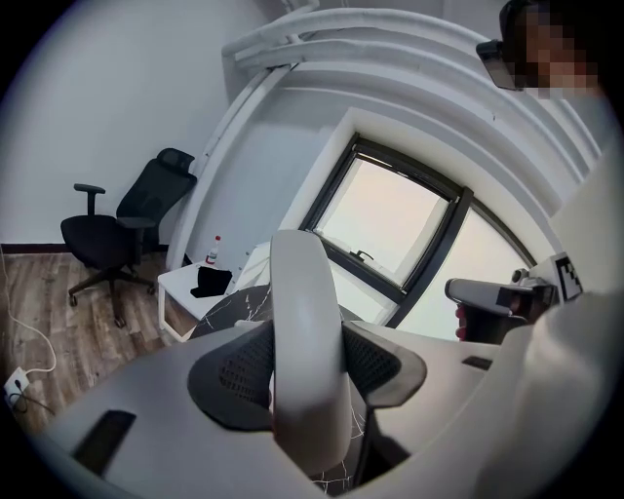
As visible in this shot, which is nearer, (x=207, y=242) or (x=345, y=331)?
(x=345, y=331)

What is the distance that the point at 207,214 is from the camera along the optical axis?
1203mm

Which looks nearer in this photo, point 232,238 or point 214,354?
point 214,354

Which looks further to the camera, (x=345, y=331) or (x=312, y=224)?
(x=312, y=224)

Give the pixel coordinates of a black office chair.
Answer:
[123, 230]

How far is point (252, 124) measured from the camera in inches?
40.73

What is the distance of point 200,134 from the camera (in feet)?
3.156

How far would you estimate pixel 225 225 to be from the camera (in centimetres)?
109.3

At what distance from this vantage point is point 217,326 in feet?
0.974

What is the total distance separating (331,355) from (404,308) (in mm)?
1043

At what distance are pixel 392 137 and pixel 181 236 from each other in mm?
1768

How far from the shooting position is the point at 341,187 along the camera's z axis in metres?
1.105

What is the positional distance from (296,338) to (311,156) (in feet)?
3.132

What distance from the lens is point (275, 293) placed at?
0.320ft

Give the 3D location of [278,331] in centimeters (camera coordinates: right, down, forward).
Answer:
(-2.1, 5.3, 8.6)

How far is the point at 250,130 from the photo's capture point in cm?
103.8

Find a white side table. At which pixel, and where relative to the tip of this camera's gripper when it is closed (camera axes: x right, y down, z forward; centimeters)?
(180, 282), offset (-72.2, 12.7, 53.7)

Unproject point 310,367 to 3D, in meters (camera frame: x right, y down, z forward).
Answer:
(0.000, 0.074, 0.077)

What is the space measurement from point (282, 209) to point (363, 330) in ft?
2.856
